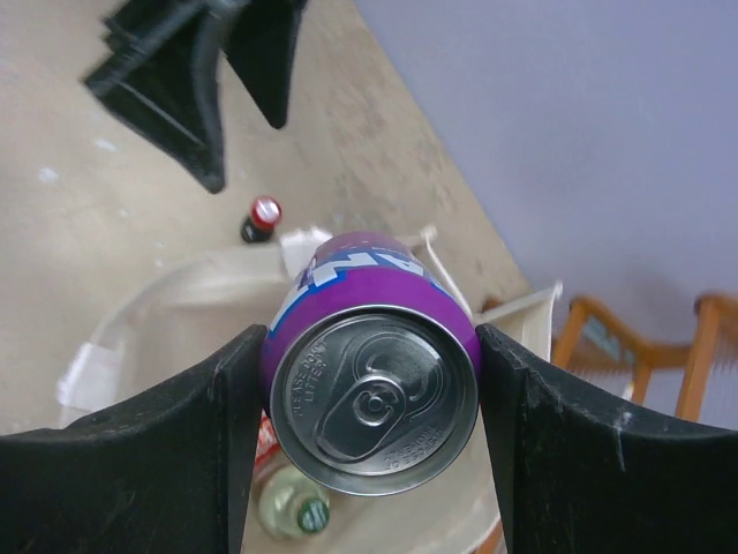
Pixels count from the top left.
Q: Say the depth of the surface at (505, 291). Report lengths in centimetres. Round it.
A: 73 centimetres
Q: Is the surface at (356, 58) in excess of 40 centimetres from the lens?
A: yes
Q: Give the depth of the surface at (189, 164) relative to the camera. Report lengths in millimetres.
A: 263 millimetres
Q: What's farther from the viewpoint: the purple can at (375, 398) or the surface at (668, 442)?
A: the purple can at (375, 398)
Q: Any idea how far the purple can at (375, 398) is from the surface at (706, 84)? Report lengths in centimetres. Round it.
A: 52 centimetres
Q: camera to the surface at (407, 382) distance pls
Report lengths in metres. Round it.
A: 0.12 metres
